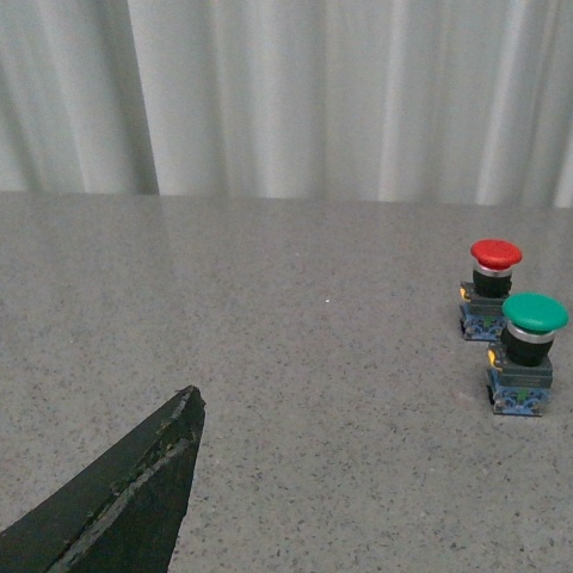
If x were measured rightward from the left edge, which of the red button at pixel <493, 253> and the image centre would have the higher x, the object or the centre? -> The object
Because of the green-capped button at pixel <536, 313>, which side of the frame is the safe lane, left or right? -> Left
